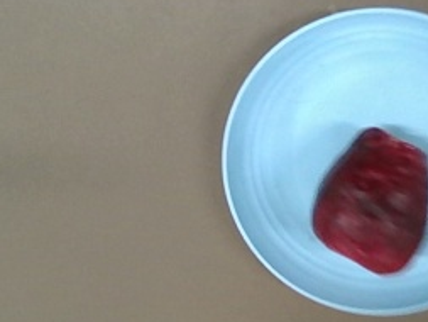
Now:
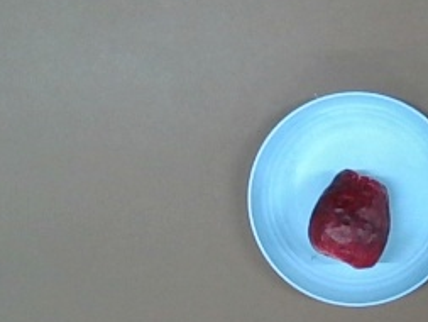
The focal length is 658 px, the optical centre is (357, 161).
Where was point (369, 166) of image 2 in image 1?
[405, 120]
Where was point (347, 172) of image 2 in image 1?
[374, 132]
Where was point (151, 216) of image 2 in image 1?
[89, 166]
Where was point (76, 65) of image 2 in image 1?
out of view
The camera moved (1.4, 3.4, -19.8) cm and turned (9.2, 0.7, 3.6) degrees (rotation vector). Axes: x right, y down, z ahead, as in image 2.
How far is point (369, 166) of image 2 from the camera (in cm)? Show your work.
In image 1: (405, 120)
Lens distortion: small
Corrected for the turn = (405, 120) rotated by (-9.2, -0.7, -3.6) degrees = (398, 223)
Shift in y = 223 - 166 = 57 px
Pixels from centre = 223 - 161 = 62 px
Depth = (focal length * move down - pixels from centre * move ahead) / shift = (658 * 3.4 - 62 * (-19.8)) / 57 = (2237.2 - (-1227.6)) / 57 = 3464.8 / 57 = 60.8 cm
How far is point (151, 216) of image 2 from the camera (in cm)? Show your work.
In image 1: (89, 166)
Lens distortion: small
Corrected for the turn = (89, 166) rotated by (-9.2, -0.7, -3.6) degrees = (79, 291)
Shift in y = 291 - 216 = 75 px
Pixels from centre = 291 - 161 = 130 px
Depth = (focal length * move down - pixels from centre * move ahead) / shift = (658 * 3.4 - 130 * (-19.8)) / 75 = (2237.2 - (-2574)) / 75 = 4811.2 / 75 = 64.1 cm
